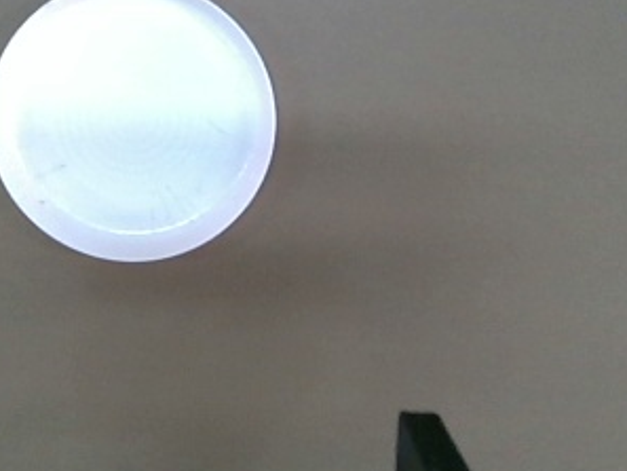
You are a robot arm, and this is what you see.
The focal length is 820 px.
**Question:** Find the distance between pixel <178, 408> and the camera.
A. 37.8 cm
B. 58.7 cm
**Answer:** B

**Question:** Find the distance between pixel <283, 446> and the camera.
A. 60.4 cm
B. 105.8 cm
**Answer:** A

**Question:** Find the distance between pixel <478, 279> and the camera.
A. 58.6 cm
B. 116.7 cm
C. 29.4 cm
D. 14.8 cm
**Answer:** A

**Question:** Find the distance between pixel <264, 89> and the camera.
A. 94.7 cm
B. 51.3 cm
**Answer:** B

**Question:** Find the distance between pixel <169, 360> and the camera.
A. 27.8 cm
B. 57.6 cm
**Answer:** B

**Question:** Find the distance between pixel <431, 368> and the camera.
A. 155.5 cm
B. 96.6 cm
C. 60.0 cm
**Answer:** C

